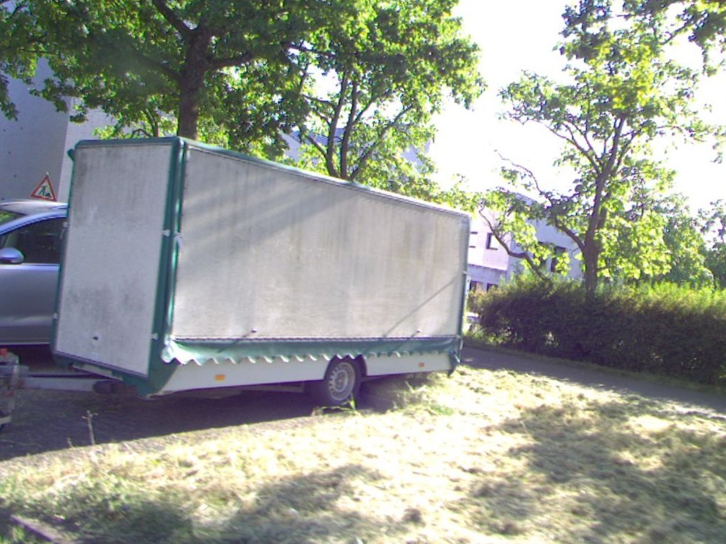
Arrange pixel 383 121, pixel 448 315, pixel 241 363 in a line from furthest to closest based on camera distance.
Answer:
pixel 383 121
pixel 448 315
pixel 241 363

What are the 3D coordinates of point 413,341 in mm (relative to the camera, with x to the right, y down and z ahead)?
(584, 771, 8243)

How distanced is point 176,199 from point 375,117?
1695cm

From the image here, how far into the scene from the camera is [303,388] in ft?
26.0

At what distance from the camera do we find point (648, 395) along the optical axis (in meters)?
12.4

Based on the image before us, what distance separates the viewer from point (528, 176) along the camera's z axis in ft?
60.5

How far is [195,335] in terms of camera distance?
19.8 feet

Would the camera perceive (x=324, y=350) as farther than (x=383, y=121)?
No

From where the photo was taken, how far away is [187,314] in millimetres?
5966

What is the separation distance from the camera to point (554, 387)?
36.2 ft

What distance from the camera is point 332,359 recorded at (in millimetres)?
7280

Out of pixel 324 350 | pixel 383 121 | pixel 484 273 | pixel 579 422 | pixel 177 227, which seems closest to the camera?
pixel 177 227

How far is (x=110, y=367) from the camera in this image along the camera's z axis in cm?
612

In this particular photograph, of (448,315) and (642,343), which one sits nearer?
(448,315)

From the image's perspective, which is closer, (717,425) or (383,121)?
(717,425)

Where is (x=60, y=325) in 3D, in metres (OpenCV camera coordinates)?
(-2.60, 0.45, 6.64)

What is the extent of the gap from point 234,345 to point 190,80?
8.91m

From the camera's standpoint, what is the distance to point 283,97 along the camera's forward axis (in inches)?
714

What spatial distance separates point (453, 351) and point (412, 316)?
0.95 metres

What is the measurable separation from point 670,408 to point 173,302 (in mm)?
7423

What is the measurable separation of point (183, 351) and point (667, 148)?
15.9 m

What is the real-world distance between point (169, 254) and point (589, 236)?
1245 cm

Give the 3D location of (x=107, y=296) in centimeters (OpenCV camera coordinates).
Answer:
(-207, 20, 624)
